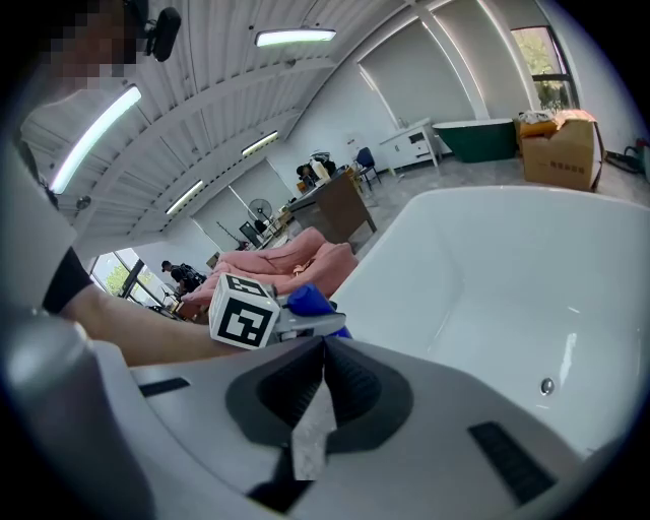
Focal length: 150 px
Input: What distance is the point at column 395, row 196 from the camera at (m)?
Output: That's 2.17m.
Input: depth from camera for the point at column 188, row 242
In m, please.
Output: I'd estimate 3.74m.
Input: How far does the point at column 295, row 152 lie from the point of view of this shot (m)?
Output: About 4.45m.
